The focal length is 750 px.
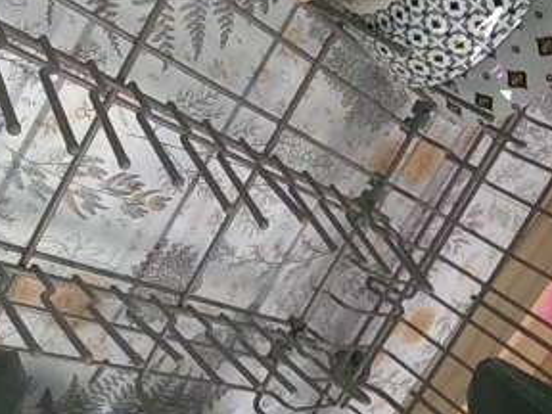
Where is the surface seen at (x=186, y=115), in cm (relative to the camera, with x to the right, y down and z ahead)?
(-5.1, -5.2, 42.8)

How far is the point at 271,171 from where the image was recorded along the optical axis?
447 millimetres

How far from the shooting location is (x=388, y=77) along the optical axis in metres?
0.517

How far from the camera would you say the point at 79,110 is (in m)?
0.388

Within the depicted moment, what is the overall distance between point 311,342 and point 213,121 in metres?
0.227

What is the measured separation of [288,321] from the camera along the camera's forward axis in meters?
0.572

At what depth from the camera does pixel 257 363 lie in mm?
574

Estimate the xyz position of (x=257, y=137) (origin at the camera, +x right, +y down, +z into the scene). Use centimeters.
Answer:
(-1.2, -4.4, 47.0)

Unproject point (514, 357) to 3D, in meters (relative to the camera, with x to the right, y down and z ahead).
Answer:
(0.038, 0.024, 0.120)

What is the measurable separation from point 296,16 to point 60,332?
0.237 metres

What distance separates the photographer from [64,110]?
1.252 ft

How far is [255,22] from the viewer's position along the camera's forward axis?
414mm

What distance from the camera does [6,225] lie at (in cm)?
39.2

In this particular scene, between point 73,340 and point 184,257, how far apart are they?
0.086 meters

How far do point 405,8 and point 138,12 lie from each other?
0.137 m

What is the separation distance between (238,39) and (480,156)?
0.281m

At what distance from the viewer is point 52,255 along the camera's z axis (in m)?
0.418

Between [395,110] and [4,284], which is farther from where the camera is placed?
[395,110]

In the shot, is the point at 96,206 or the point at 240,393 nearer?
the point at 96,206

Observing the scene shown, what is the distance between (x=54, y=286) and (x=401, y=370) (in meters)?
0.393

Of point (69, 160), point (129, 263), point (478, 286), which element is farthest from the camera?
point (478, 286)

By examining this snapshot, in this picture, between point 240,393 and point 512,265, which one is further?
point 512,265

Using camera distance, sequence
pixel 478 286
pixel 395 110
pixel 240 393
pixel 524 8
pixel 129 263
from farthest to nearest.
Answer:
pixel 478 286, pixel 240 393, pixel 395 110, pixel 129 263, pixel 524 8
